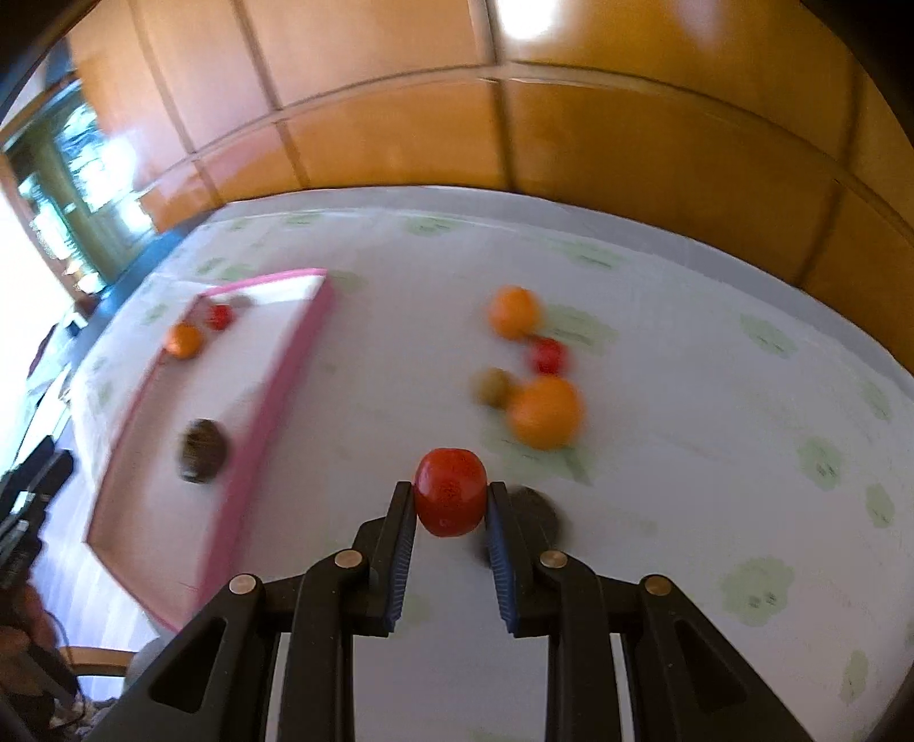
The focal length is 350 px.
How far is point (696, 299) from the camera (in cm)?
23.6
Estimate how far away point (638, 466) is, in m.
0.181
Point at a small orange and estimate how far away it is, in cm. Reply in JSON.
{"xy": [547, 408], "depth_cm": 17.5}
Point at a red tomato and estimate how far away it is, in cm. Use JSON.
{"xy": [449, 488], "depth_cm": 11.2}
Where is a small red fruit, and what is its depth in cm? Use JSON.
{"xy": [220, 315], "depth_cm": 29.0}
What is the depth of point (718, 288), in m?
0.239
